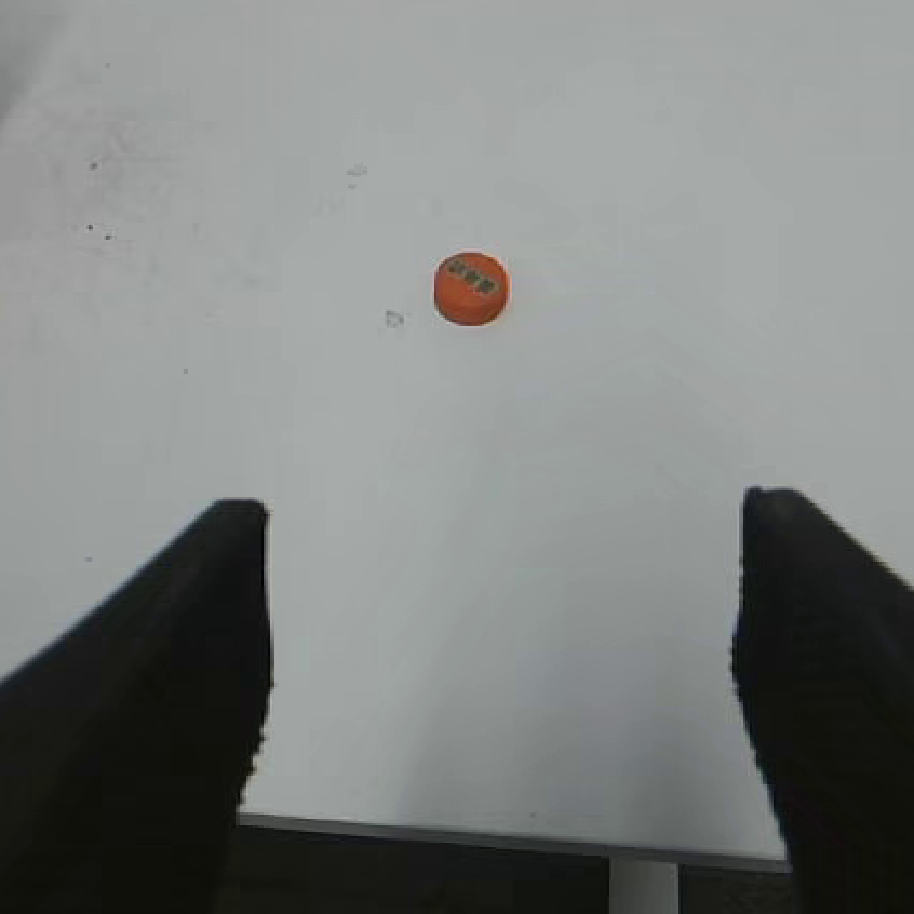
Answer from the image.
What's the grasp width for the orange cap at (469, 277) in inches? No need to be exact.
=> 1 inch.
